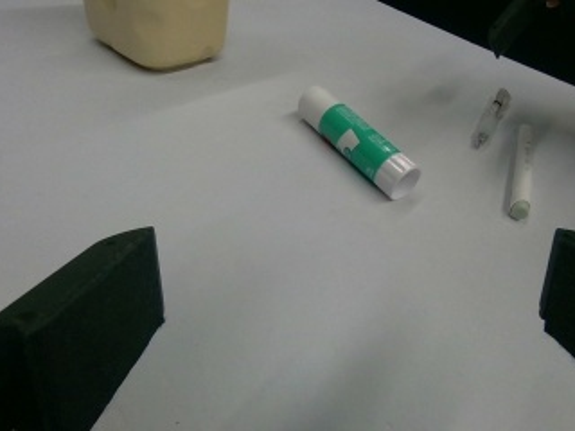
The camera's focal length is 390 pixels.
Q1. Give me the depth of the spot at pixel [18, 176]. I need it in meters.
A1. About 0.196 m from the camera.

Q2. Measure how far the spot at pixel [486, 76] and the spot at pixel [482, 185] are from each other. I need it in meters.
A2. Estimated: 0.235 m.

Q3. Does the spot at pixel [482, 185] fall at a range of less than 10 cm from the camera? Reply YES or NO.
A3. NO

